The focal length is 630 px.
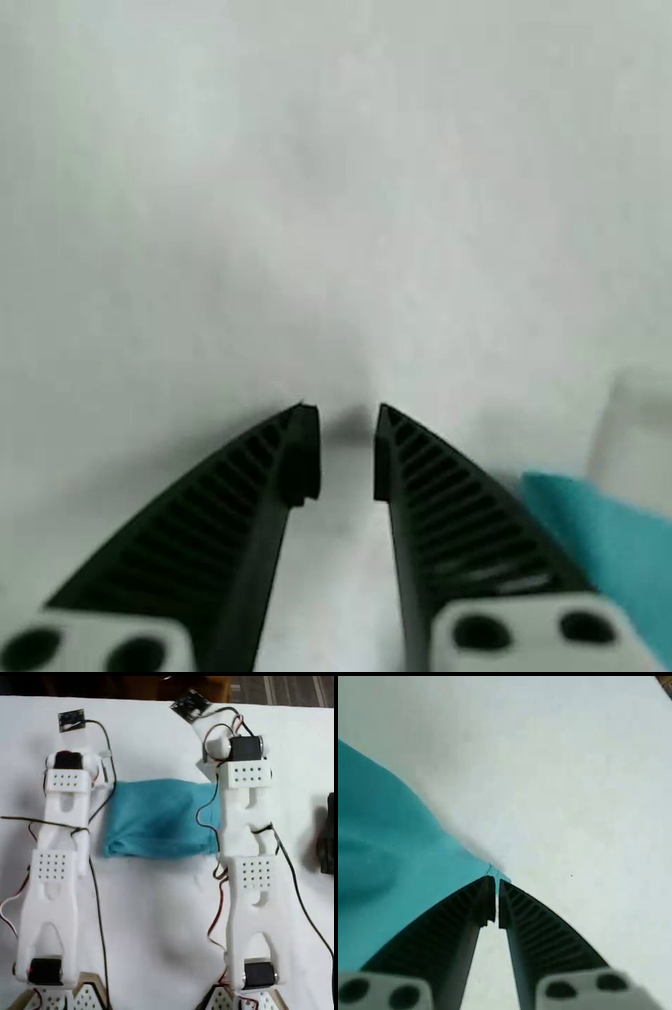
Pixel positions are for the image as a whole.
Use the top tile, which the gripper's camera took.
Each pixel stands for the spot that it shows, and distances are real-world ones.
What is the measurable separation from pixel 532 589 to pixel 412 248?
73mm

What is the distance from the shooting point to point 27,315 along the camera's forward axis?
12.9 centimetres

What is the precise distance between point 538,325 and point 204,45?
0.09 metres

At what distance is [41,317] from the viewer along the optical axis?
12.9 centimetres

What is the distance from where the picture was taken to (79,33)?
126 mm

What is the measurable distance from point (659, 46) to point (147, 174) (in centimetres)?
11.1

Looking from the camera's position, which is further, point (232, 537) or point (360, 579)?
point (360, 579)

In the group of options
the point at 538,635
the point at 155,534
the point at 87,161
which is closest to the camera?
the point at 538,635

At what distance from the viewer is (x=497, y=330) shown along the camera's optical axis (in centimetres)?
13.5

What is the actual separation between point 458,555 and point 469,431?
0.05m

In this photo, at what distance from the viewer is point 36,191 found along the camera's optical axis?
127 millimetres

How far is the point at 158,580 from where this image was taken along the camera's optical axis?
8.6cm

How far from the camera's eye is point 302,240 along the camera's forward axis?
132 millimetres

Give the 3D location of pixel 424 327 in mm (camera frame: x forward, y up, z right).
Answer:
(134, 2, 19)

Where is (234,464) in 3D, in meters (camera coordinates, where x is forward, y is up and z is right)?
(0.113, -0.023, -0.018)

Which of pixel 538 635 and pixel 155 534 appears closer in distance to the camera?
pixel 538 635

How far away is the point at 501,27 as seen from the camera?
131mm
